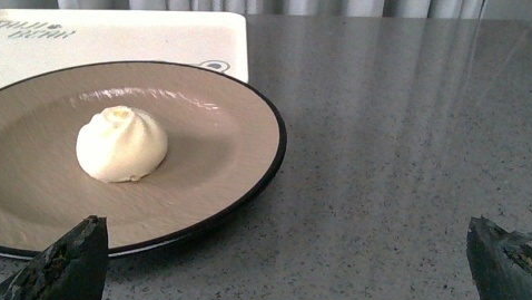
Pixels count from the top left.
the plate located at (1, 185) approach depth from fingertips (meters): 0.137
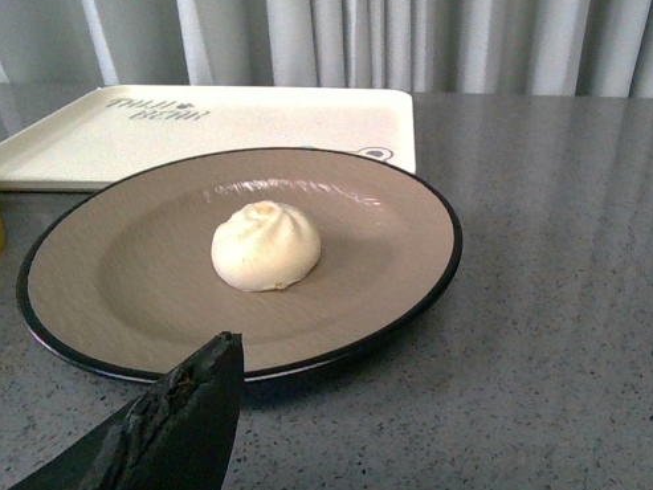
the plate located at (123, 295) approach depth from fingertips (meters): 0.137
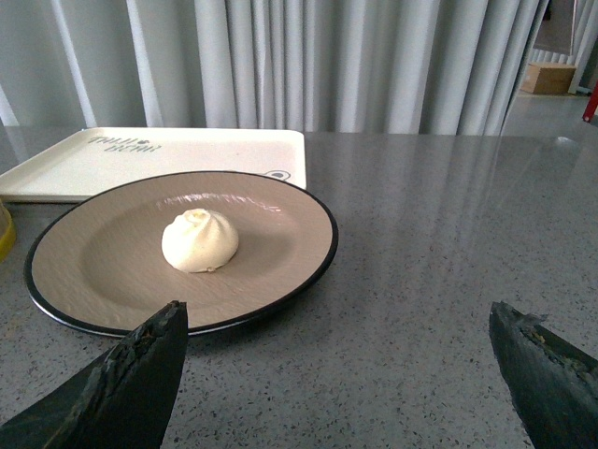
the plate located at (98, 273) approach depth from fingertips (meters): 0.139
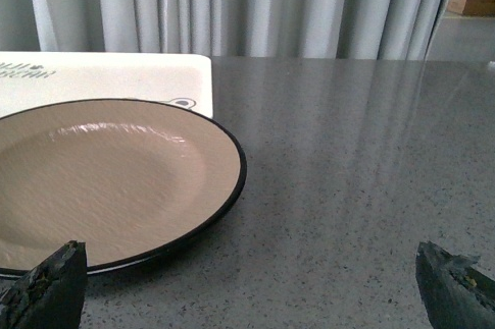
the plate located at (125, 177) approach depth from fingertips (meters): 0.199
